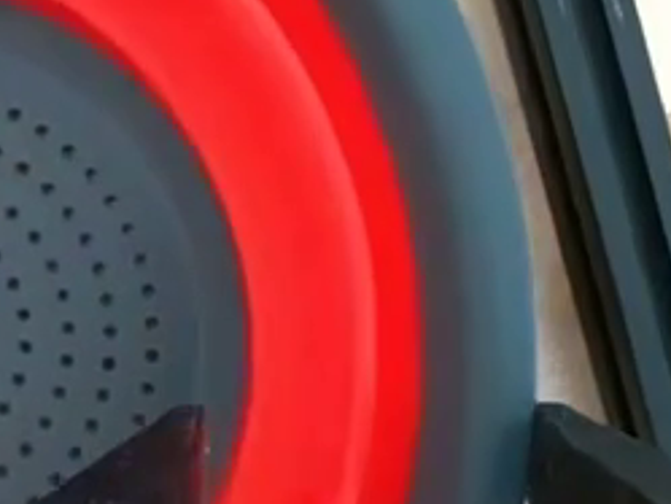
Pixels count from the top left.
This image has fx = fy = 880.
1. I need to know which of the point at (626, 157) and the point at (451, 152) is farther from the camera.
The point at (626, 157).
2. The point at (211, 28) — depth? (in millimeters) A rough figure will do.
~135 millimetres.
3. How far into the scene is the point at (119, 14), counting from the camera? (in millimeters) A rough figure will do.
~142 millimetres.
